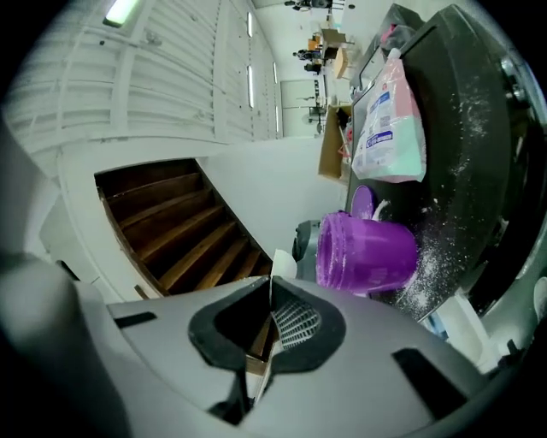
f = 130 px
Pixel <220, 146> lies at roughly 183.4 cm from the camera.
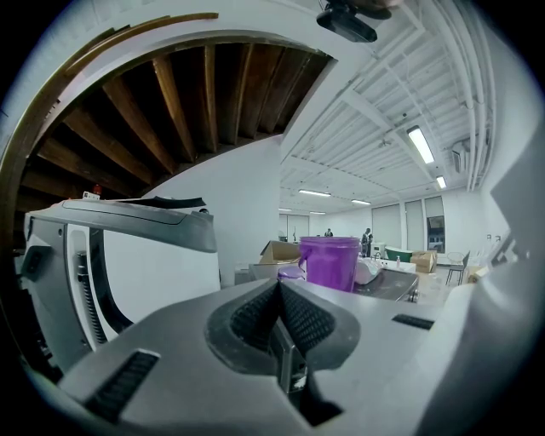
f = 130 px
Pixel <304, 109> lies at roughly 115.9 cm from the camera.
